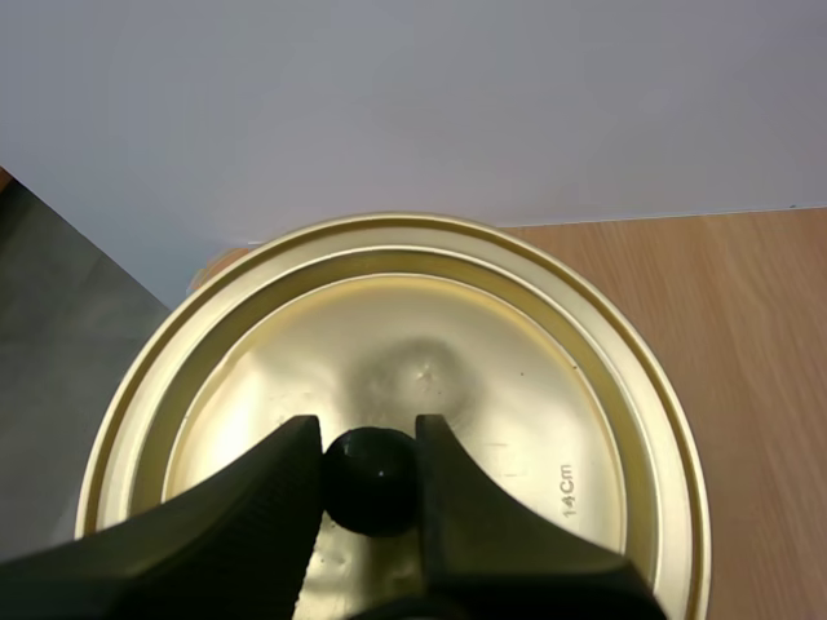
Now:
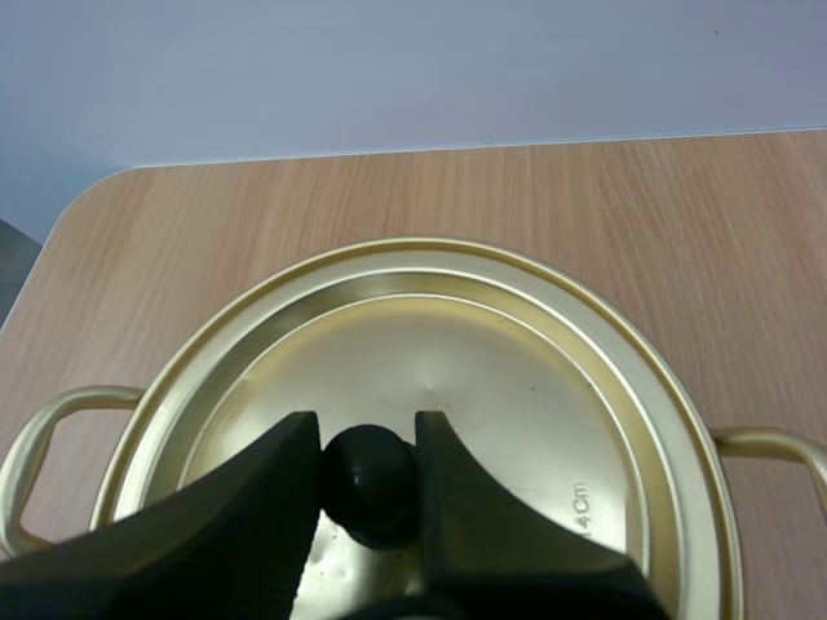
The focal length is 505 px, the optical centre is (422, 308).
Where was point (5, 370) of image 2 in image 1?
hidden
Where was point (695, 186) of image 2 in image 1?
[643, 255]
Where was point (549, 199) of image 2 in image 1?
hidden
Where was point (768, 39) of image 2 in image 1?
[684, 159]
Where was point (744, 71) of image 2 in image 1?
[674, 177]
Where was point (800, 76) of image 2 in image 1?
[713, 180]
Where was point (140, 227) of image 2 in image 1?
hidden
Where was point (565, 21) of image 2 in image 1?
[548, 152]
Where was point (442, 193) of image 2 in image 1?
hidden
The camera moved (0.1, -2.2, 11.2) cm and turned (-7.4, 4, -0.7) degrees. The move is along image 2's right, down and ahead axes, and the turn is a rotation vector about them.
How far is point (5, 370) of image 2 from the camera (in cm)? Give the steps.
In image 1: hidden, so can't triangulate
Estimated depth: about 24.2 cm
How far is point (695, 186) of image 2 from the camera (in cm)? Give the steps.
In image 1: (643, 255)
Lens distortion: small
Without the rotation = (643, 255) rotated by (7.4, -4, 0.7) degrees = (607, 193)
Disparity in x = 607 - 695 = -88 px
Pixels from centre = 607 - 422 = 185 px
Depth = (focal length * move right - pixels from centre * move ahead) / disparity = (505 * 0.1 - 185 * 11.2) / (-88) = (50.5 - 2072) / (-88) = -2021.5 / (-88) = 23.0 cm
